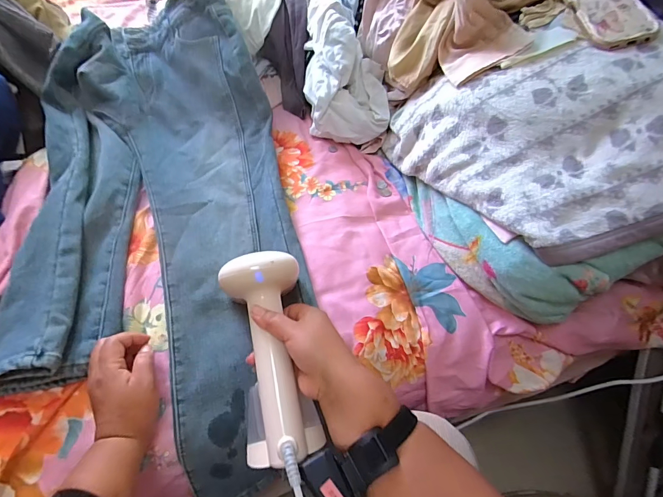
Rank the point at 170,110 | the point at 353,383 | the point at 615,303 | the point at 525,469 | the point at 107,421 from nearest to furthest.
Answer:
the point at 353,383 < the point at 107,421 < the point at 615,303 < the point at 170,110 < the point at 525,469

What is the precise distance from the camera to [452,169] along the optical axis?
1.793ft

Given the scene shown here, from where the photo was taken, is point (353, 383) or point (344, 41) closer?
point (353, 383)

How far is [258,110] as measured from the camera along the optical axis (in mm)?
717

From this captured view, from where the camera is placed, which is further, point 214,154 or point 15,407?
point 214,154

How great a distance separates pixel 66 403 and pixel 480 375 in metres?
0.525

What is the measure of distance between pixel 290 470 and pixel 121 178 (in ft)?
1.683

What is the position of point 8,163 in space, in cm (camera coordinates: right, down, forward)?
(-51.8, -13.8, 61.5)

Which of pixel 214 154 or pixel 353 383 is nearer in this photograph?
pixel 353 383

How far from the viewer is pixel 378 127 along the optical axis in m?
0.697

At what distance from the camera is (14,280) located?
49.8 cm

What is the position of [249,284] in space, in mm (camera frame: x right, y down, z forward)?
(-95, 42, 443)

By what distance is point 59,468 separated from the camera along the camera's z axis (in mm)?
436

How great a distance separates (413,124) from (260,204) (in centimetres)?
29.2

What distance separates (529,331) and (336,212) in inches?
13.32

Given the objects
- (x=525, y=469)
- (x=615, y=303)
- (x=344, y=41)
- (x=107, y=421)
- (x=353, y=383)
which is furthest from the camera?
(x=525, y=469)

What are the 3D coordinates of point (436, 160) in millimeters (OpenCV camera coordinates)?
(166, -139, 566)

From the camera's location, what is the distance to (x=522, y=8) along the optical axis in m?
0.560

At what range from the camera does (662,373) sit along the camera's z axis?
644 millimetres

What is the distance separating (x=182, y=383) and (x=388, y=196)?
16.77 inches

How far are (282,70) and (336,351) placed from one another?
0.616 meters

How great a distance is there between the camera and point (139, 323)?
0.510 m

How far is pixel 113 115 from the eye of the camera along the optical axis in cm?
68.0
